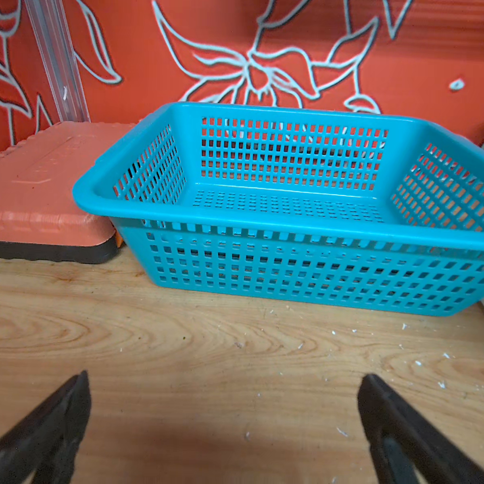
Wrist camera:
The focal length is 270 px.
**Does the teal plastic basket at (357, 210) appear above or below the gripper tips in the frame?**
In the frame, the teal plastic basket at (357, 210) is above the gripper tips.

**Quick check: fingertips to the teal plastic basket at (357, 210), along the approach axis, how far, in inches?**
Around 11.0 in to go.

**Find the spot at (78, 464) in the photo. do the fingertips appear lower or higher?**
In the photo, the fingertips appear higher than the spot at (78, 464).

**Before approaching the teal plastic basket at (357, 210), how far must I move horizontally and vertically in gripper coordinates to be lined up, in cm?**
The gripper should go 17.7 cm right and 5.2 cm down.

